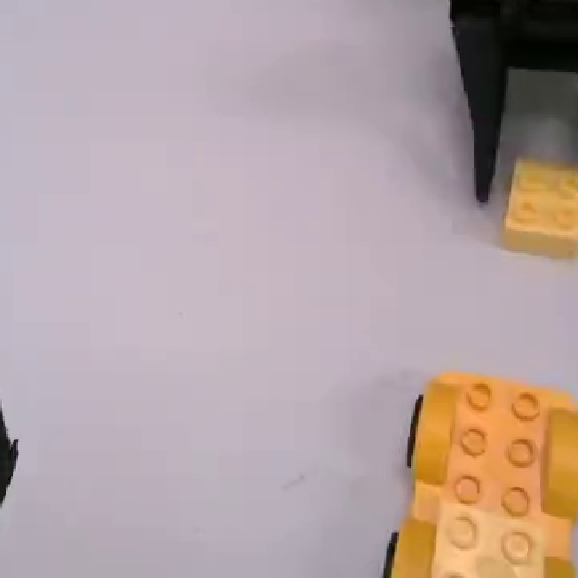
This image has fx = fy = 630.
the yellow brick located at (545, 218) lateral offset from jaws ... Right: 10 cm
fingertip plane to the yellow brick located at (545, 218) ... 16 cm
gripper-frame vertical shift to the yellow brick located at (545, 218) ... Down: 5 cm
